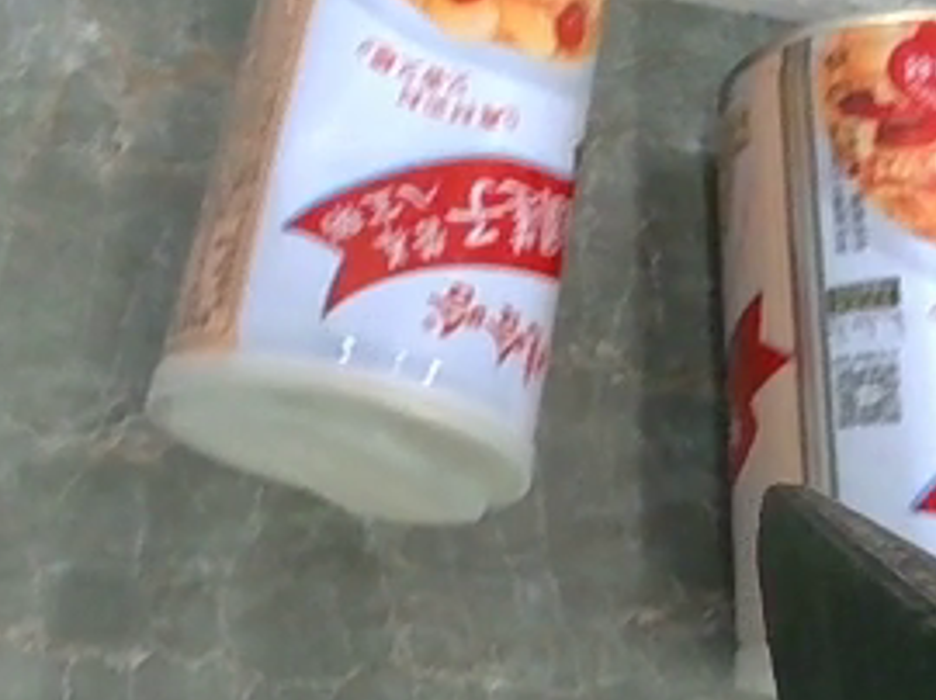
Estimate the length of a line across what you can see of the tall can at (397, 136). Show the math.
Actual span ~ 6.0 cm
Opposite edges: (233, 93), (575, 183)
Span in the image = sqrt((575 - 233)**2 + (183 - 93)**2) = 354 px
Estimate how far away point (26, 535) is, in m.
0.249
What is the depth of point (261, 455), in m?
0.230
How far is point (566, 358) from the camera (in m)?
0.281
